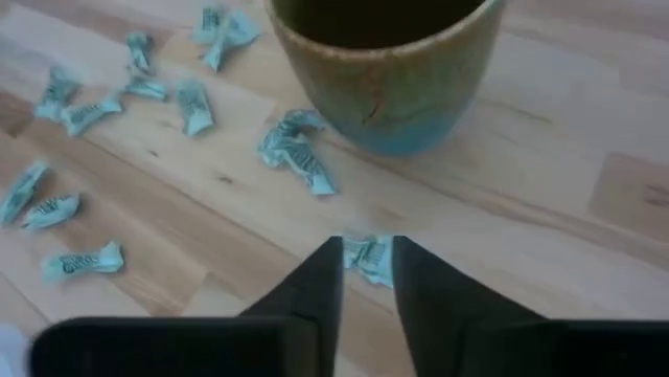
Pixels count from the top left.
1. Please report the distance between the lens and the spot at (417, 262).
85mm
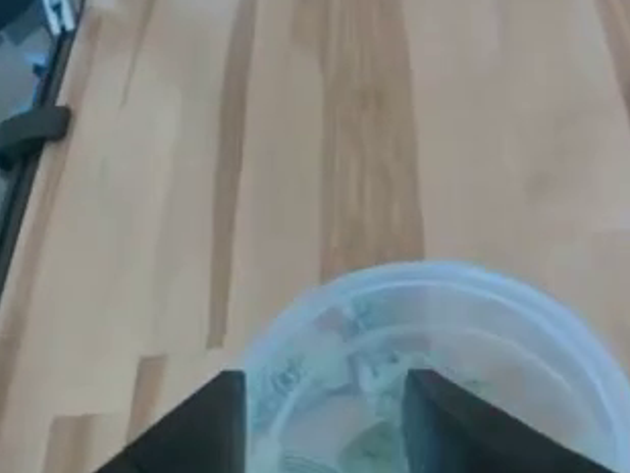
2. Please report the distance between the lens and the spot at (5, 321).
344mm
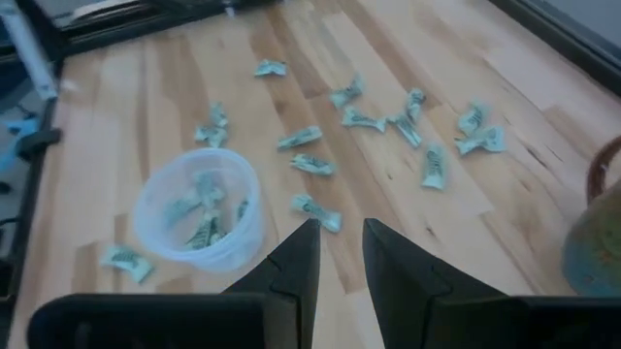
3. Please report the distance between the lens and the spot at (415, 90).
412mm
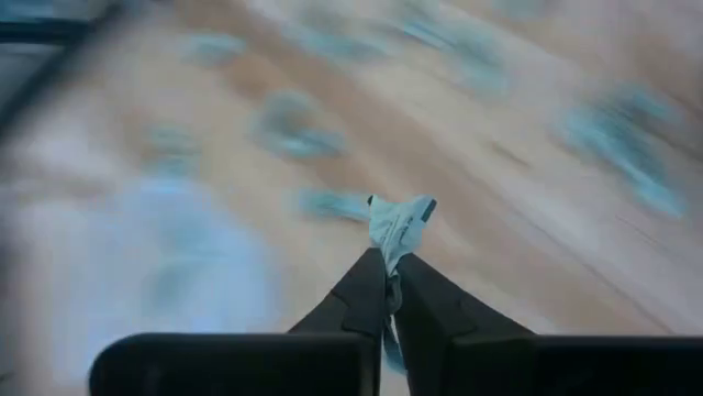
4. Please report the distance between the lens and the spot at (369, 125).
294mm
